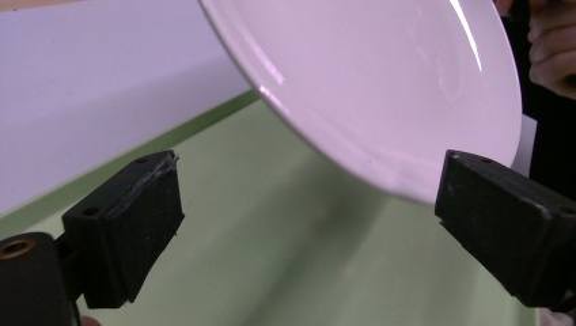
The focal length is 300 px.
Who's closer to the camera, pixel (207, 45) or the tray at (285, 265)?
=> the tray at (285, 265)
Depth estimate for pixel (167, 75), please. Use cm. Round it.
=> 28 cm
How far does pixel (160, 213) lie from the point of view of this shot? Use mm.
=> 83 mm
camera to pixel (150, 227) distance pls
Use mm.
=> 78 mm
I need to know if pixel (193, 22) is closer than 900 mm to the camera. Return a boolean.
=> true
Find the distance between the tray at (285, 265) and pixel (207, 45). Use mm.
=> 266 mm
